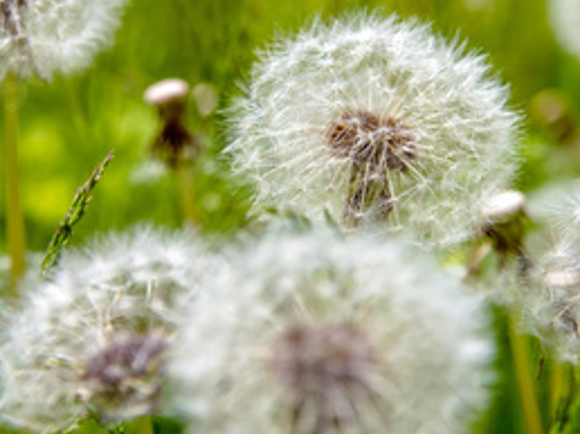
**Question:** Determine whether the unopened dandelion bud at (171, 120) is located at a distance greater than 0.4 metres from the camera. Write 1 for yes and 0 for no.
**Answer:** 0

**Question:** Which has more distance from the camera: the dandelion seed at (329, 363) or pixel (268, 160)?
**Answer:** pixel (268, 160)

